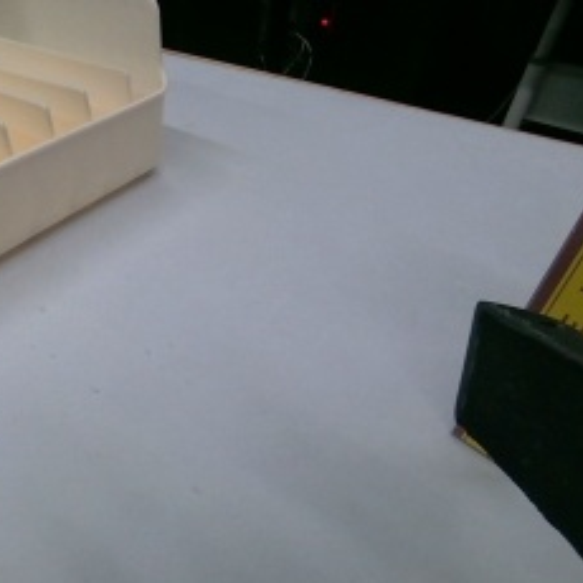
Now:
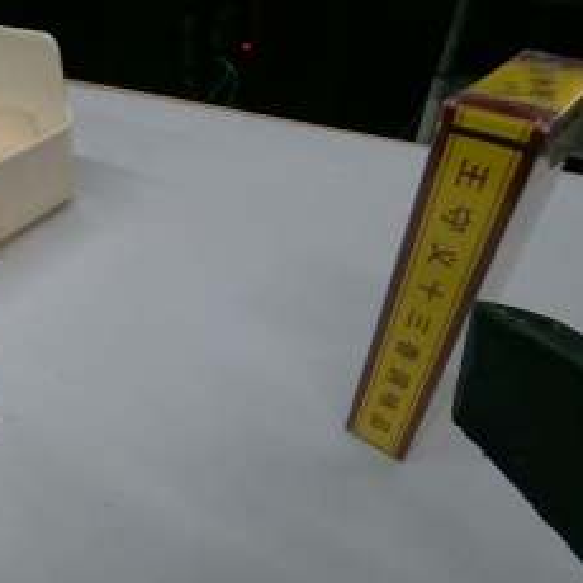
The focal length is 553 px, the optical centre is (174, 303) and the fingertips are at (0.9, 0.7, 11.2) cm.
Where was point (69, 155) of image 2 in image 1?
[159, 123]
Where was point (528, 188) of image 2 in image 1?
out of view
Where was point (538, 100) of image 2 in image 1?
out of view
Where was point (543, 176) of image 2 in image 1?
out of view
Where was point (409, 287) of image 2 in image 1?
[566, 289]
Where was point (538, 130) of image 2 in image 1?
out of view
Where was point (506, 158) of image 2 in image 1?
out of view
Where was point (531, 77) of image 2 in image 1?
out of view
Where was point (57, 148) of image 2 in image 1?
[148, 114]
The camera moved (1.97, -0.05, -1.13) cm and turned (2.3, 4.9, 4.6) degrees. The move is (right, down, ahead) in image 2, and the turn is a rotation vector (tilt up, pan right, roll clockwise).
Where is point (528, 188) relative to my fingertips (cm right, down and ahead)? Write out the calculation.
In image 1: out of view, so can't triangulate
Estimated depth ≈ 13.2 cm
Right of the camera = (x − centre x) × depth / focal length = (528 − 174) × 13.2 / 553 = 8.4 cm
Down from the camera = (y − centre y) × depth / focal length = (188 − 303) × 13.2 / 553 = -2.7 cm
Offset = (right, down, depth) − fingertips = (8.4, -2.7, 13.2) − (0.9, 0.7, 11.2) = (7.5, -3.4, 2.0) cm
If I closed now, would that point be between the fingertips? no
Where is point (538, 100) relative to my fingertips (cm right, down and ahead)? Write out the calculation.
In image 1: out of view, so can't triangulate
Estimated depth ≈ 13.0 cm
Right of the camera = (x − centre x) × depth / focal length = (538 − 174) × 13.0 / 553 = 8.6 cm
Down from the camera = (y − centre y) × depth / focal length = (100 − 303) × 13.0 / 553 = -4.8 cm
Offset = (right, down, depth) − fingertips = (8.6, -4.8, 13.0) − (0.9, 0.7, 11.2) = (7.7, -5.5, 1.8) cm
If I closed now, would that point be between the fingertips? no
